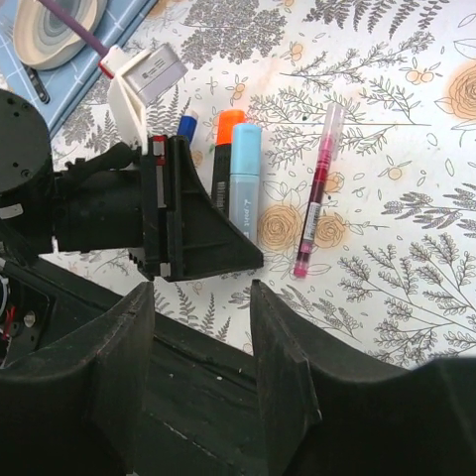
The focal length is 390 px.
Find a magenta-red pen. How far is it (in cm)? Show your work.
Location: (334, 123)
Endpoints: (302, 276), (337, 104)
Size in the image = sqrt((337 - 302)^2 + (276 - 104)^2) = 176 px
Physical size ≈ 14.1 cm
Depth = focal length * physical size / size in the image = 390 * 14.1 / 176 = 31.2 cm
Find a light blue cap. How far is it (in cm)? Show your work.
Location: (246, 134)
Endpoints: (245, 173), (247, 123)
Size in the image = sqrt((247 - 245)^2 + (173 - 123)^2) = 50 px
Physical size ≈ 4.2 cm
Depth = focal length * physical size / size in the image = 390 * 4.2 / 50 = 32.8 cm
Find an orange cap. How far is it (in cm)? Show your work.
Location: (230, 118)
Endpoints: (229, 143), (232, 109)
Size in the image = sqrt((232 - 229)^2 + (143 - 109)^2) = 34 px
Physical size ≈ 3.2 cm
Depth = focal length * physical size / size in the image = 390 * 3.2 / 34 = 36.7 cm
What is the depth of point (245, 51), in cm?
37.8
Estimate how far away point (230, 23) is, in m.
0.40
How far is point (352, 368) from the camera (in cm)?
7.1
